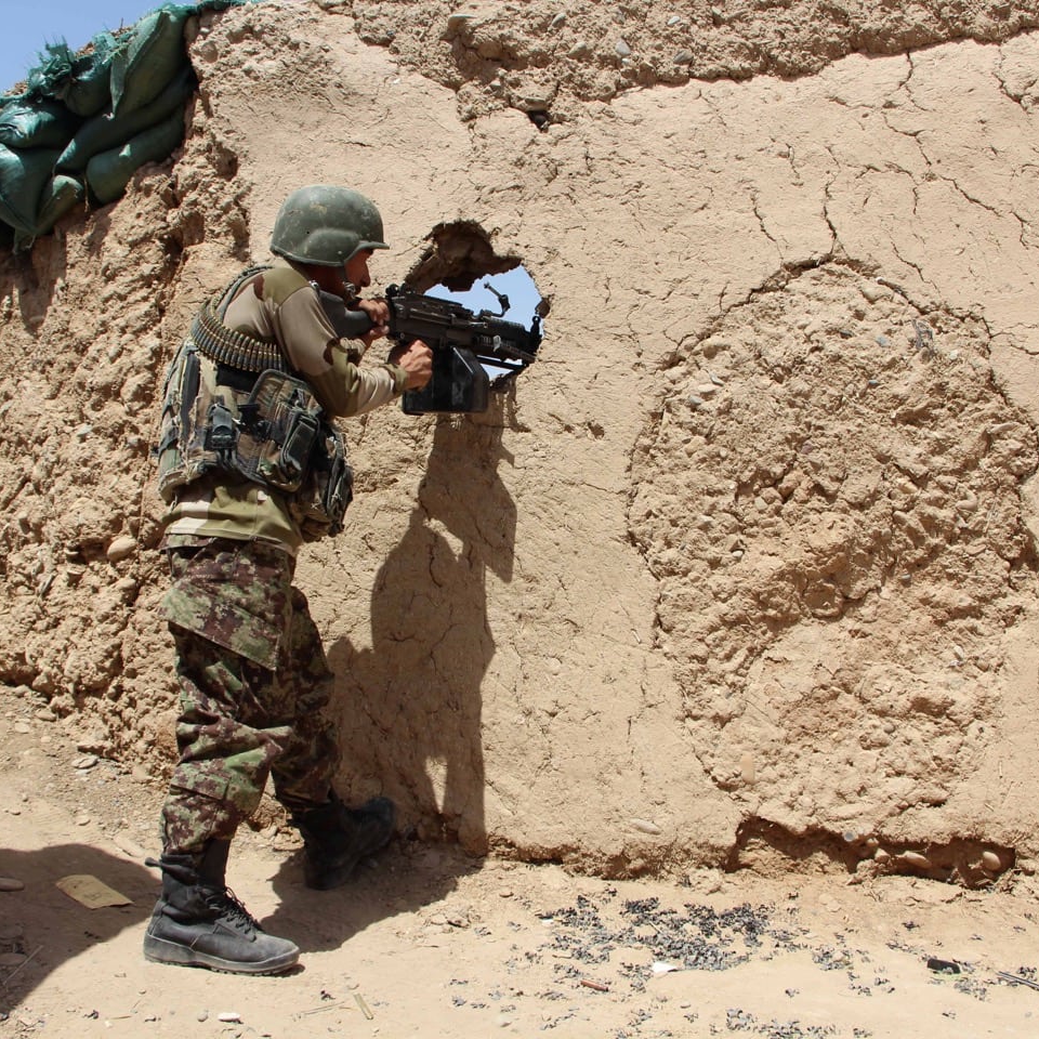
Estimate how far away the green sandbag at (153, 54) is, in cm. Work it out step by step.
Opposite edges: (188, 13), (111, 99)
Actual size ≈ 34.3 cm
Size in the image = sqrt((188 - 111)^2 + (99 - 13)^2) = 115 px
Focal length ≈ 1280 px
Depth = focal length * actual size / size in the image = 1280 * 34.3 / 115 = 381.8 cm
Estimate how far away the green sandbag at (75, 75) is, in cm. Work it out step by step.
Opposite edges: (25, 79), (109, 79)
Actual size ≈ 26.2 cm
Size in the image = 109 - 25 = 84 px
Depth = focal length * actual size / size in the image = 1280 * 26.2 / 84 = 399.2 cm
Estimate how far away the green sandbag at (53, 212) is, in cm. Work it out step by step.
Opposite edges: (14, 250), (83, 185)
Actual size ≈ 30.1 cm
Size in the image = sqrt((83 - 14)^2 + (250 - 185)^2) = 95 px
Depth = focal length * actual size / size in the image = 1280 * 30.1 / 95 = 405.6 cm
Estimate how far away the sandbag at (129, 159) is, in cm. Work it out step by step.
Opposite edges: (86, 186), (184, 133)
Actual size ≈ 34.3 cm
Size in the image = sqrt((184 - 86)^2 + (186 - 133)^2) = 111 px
Depth = focal length * actual size / size in the image = 1280 * 34.3 / 111 = 395.5 cm
